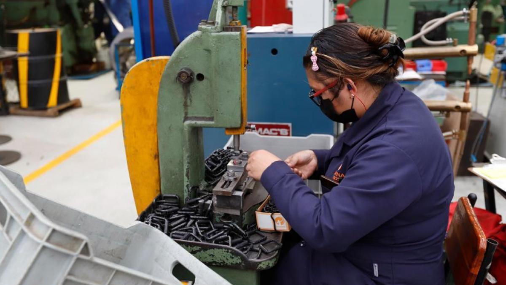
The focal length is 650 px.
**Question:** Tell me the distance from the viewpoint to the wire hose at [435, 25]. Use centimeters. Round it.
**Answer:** That's 436 cm.

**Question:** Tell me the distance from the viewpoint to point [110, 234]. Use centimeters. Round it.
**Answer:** That's 264 cm.

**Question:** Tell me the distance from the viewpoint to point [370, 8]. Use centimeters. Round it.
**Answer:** That's 646 cm.

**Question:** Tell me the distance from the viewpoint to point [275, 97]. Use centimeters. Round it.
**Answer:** That's 407 cm.

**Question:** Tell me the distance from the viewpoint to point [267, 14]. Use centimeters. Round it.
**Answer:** That's 506 cm.

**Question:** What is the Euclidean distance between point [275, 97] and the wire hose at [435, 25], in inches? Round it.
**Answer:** That's roughly 48 in.

